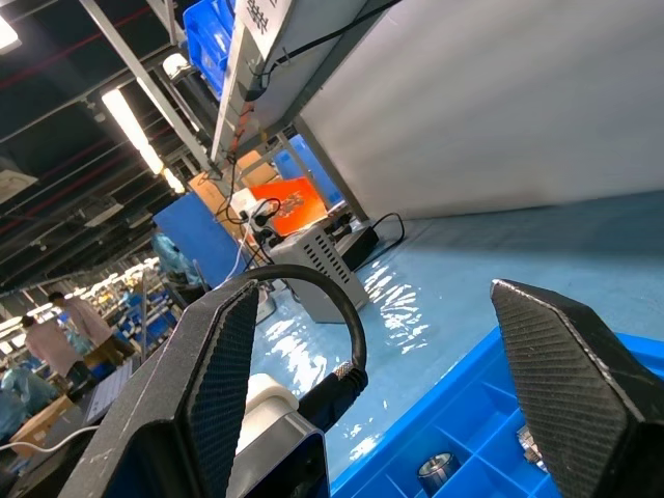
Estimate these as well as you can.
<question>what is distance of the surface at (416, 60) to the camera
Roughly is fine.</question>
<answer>About 69 cm.</answer>
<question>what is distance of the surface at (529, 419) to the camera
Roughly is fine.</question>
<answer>About 9 cm.</answer>
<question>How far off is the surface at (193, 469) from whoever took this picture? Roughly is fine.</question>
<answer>About 6 cm.</answer>
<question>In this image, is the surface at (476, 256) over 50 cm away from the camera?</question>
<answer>Yep.</answer>
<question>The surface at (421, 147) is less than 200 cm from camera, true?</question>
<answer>Yep.</answer>
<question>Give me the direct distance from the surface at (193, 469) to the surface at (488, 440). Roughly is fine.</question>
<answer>About 26 cm.</answer>
